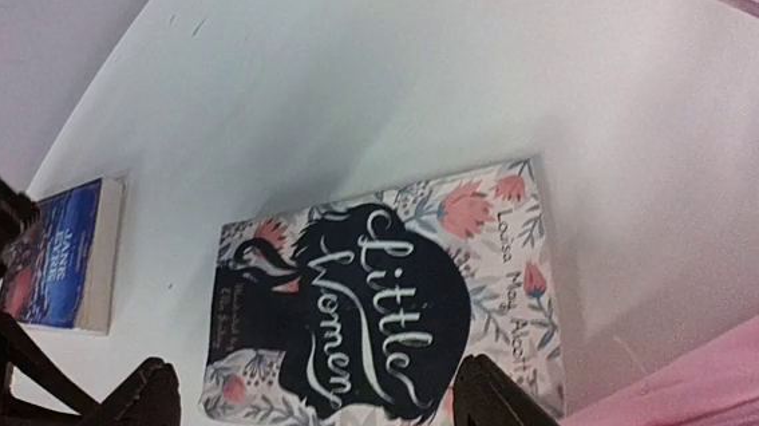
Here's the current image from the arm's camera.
Query: is the cover located at 43,281 left of the jaws
a) No b) Yes
Result: b) Yes
Query: Robot, how far forward along the tool axis is the cover located at 43,281 from your fingertips?
a) 504 mm b) 106 mm c) 231 mm
Result: c) 231 mm
Query: Where's the book located at 352,304 relative to the claw, left or right?
a) left b) right
Result: b) right
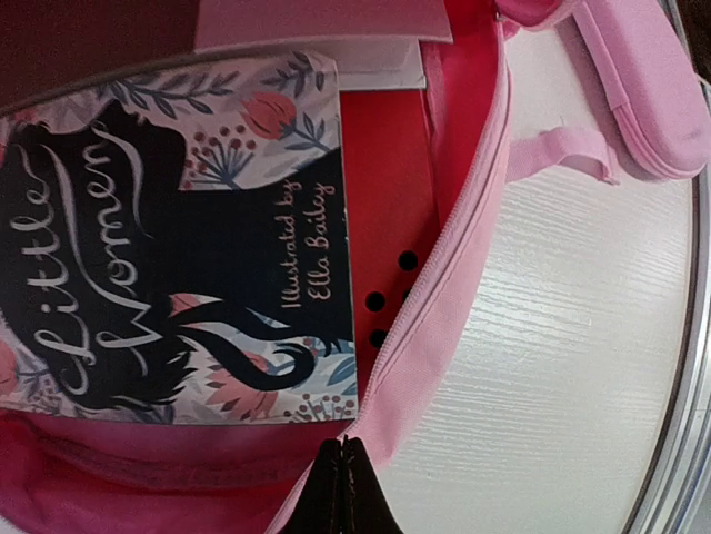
Query: is the bag located at 78,475 left of the jaws
a) Yes b) No
Result: a) Yes
Query: Robot, how far forward along the tool axis is the book located at 176,272 from your fingertips?
a) 25 mm b) 13 mm c) 84 mm d) 45 mm
Result: d) 45 mm
Query: Where's the book located at 176,272 relative to the claw, left or right?
a) left b) right
Result: a) left
